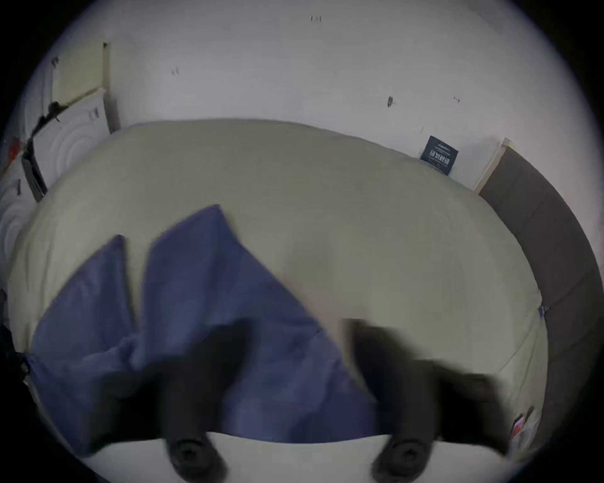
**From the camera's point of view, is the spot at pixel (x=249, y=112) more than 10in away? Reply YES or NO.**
YES.

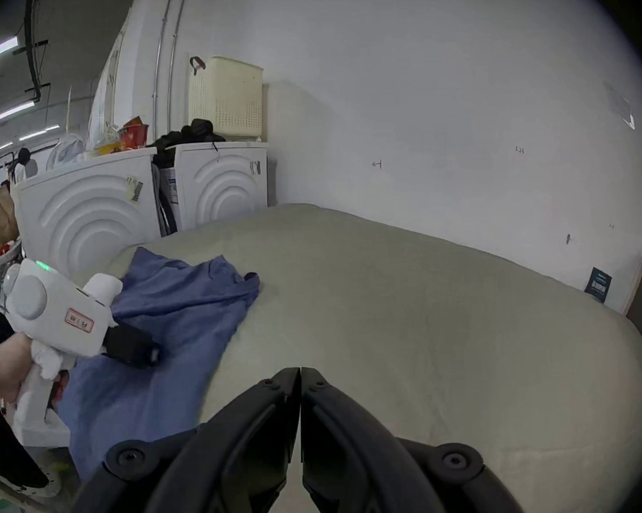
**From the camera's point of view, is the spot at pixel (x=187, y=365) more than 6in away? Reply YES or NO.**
YES.

